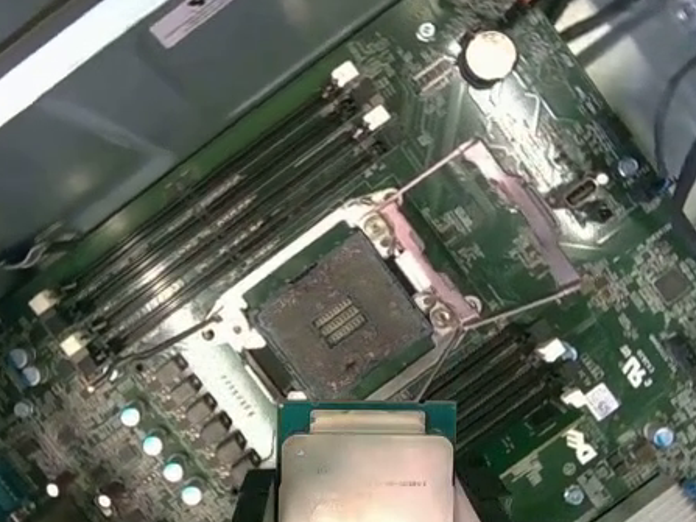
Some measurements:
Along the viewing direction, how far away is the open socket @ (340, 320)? roughly 257 mm
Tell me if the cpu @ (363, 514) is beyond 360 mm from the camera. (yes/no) no
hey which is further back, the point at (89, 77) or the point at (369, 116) the point at (369, 116)
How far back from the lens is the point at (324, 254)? roughly 254 mm
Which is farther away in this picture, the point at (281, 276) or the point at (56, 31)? the point at (281, 276)
